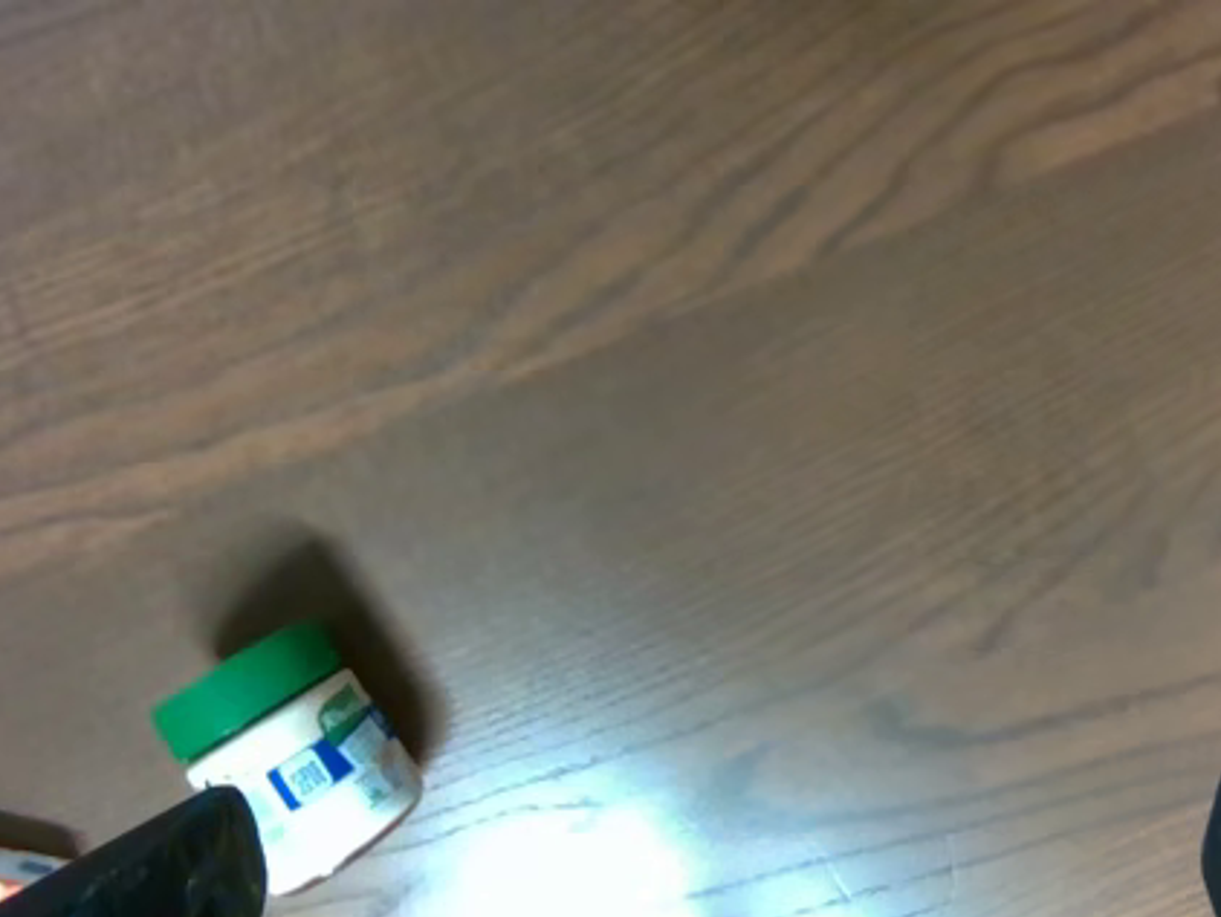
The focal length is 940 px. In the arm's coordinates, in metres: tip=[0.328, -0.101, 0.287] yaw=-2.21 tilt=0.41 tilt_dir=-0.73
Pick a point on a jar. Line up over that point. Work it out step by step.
Jar: pixel (276, 733)
Where the gripper would land: (691, 585)
Error right in the picture ≈ -0.143 m
Error up in the picture ≈ -0.044 m
Picture right, in the arm's axes = (cos(yaw), sin(yaw)) = (cos(-2.21), sin(-2.21)) = (-0.597, -0.803)
Picture up, in the arm's axes = (-sin(yaw), cos(yaw)) = (0.803, -0.597)
Move = error right × picture right + error up × picture up = -0.143 × (-0.597, -0.803) + (-0.044) × (0.803, -0.597) = (0.050, 0.141) m
Goal = tip + move = (0.328, -0.101) + (0.050, 0.141) = (0.378, 0.040) m
Distance to move = √(0.050² + 0.141²) = 0.150 m
Lined up to begin with (within 0.02 m)? 0.150 ≥ 0.02, so no
